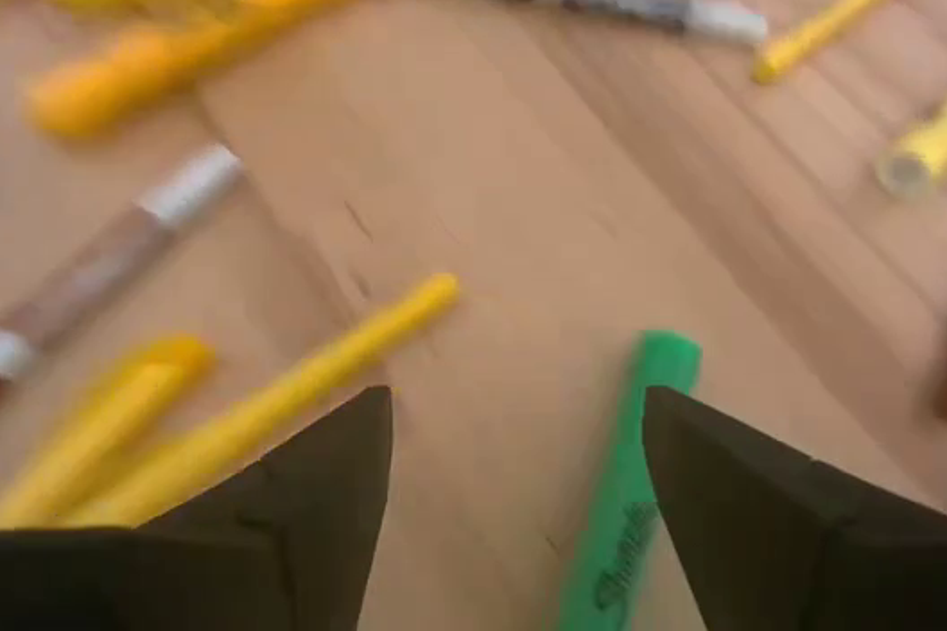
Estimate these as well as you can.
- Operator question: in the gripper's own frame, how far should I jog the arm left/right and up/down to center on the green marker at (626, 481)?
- Right by 31 millimeters / down by 41 millimeters
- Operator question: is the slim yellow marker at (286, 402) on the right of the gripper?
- No
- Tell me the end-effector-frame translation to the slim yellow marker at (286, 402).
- Left by 60 millimeters / down by 23 millimeters / forward by 44 millimeters
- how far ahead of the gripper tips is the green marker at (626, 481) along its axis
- 33 millimeters
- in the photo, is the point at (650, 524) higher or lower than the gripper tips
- Lower
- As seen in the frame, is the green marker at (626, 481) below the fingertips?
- Yes
